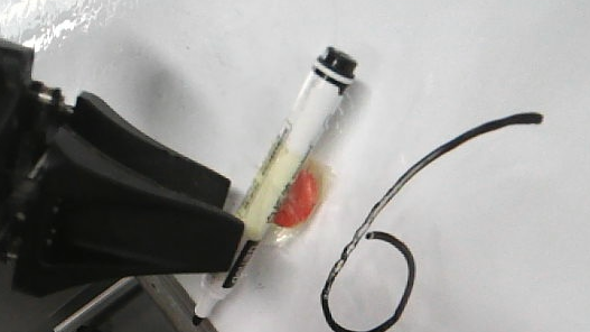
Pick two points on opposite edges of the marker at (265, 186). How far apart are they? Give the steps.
Actual size ≈ 1.4 cm
Opposite edges: (254, 181), (284, 196)
Size in pixels = √((284 − 254)² + (196 − 181)²) = 34 px
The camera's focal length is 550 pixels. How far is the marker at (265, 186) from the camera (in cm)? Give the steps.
Distance from the camera = focal length × actual size / size in pixels = 550 × 1.4 / 34 = 22.6 cm
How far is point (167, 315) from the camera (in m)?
0.303
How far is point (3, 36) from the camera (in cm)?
47.3
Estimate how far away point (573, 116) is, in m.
0.169
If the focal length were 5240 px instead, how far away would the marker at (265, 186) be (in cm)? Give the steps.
Distance from the camera = focal length × actual size / size in pixels = 5240 × 1.4 / 34 = 215.8 cm
